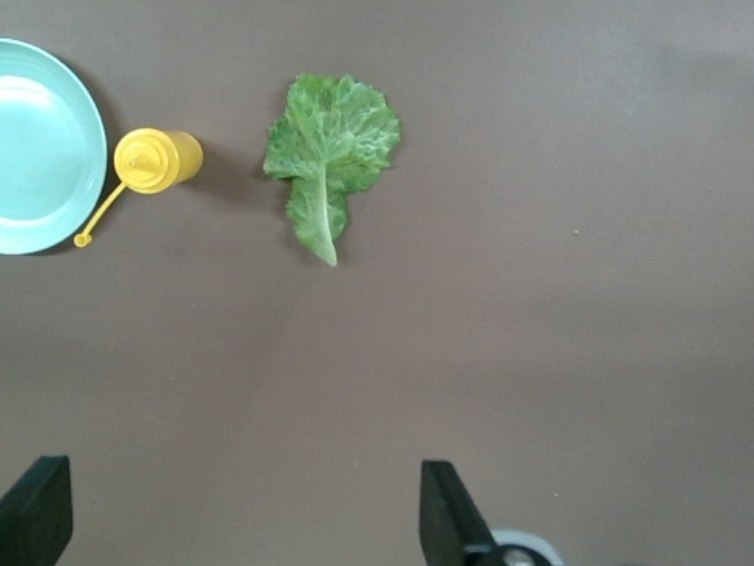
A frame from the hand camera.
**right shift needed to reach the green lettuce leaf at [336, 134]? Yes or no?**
yes

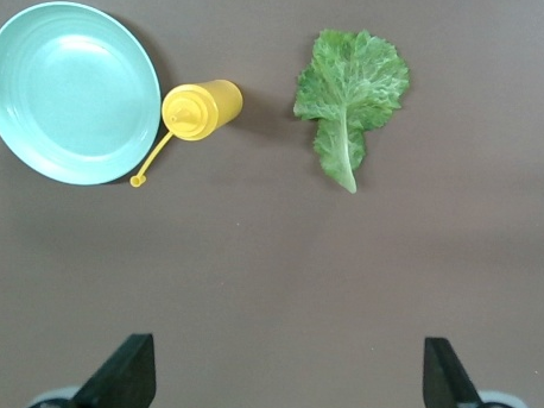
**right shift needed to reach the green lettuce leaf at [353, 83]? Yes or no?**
yes

